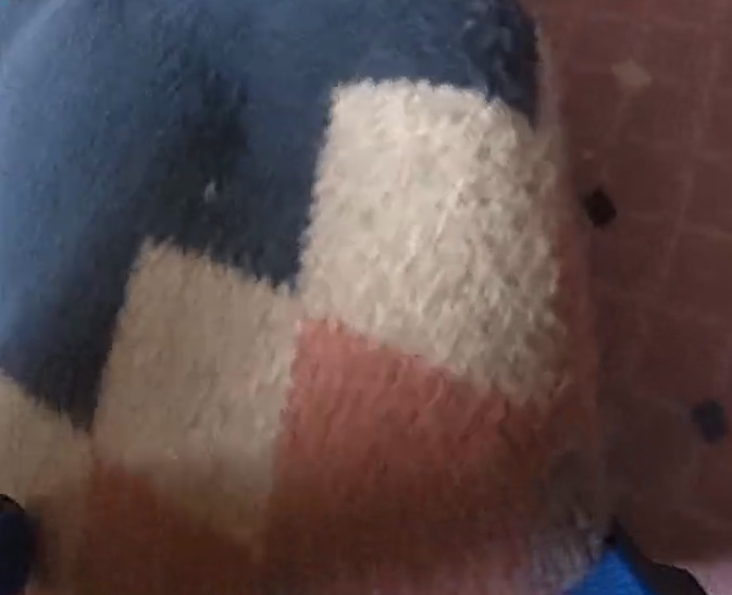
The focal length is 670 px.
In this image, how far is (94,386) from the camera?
0.343 ft

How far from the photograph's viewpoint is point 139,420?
0.323 feet

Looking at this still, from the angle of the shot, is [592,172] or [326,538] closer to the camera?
[326,538]

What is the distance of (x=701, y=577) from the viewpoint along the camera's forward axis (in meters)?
0.10

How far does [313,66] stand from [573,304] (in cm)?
5.9

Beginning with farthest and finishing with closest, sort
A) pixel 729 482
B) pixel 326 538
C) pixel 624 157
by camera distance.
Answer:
pixel 624 157 → pixel 729 482 → pixel 326 538

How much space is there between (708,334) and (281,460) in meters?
0.08

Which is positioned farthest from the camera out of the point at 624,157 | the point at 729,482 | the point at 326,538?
the point at 624,157

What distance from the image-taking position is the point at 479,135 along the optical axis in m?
0.09

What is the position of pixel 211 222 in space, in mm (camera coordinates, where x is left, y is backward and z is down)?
(25, -108, -12)

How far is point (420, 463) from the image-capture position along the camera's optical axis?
82mm

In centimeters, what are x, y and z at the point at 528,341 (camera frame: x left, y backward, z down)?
(-2.0, -8.1, 0.5)

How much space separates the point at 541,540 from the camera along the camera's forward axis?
81 millimetres

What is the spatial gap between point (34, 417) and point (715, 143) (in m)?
0.15

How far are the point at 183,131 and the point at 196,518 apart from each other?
0.235 ft

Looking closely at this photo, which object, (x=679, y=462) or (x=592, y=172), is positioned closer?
(x=679, y=462)

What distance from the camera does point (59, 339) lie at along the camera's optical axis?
4.43 inches

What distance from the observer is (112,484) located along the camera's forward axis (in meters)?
0.10

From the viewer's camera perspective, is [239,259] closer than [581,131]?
Yes

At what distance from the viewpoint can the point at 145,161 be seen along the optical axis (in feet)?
0.41

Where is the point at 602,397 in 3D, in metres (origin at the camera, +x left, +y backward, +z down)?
(-0.045, -0.121, 0.019)

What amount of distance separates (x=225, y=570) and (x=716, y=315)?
3.89 inches

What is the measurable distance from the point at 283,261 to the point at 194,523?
0.04m
